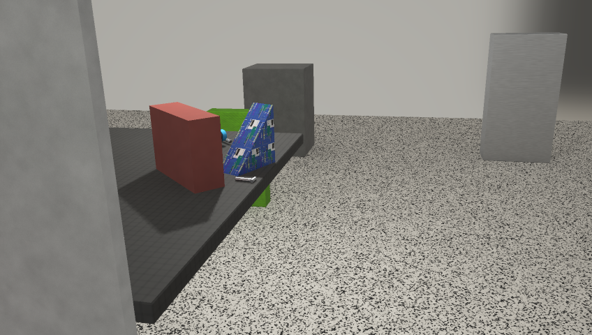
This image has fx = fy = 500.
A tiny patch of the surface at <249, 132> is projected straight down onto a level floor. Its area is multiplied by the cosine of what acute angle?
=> 47 deg.
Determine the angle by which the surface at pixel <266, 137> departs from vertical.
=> 0 deg.
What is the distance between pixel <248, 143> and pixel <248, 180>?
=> 105 millimetres.
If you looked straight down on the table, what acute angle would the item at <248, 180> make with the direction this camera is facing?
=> 70 deg.
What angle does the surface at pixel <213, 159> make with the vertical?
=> 0 deg.
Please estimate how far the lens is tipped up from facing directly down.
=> 72 deg.
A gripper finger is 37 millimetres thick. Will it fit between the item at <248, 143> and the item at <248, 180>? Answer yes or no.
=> No.
